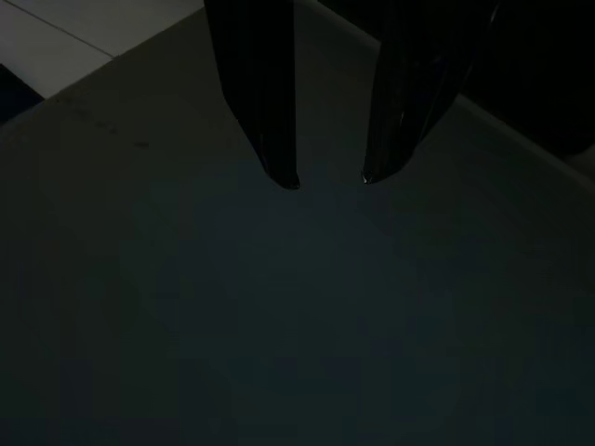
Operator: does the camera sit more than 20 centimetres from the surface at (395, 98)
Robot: no
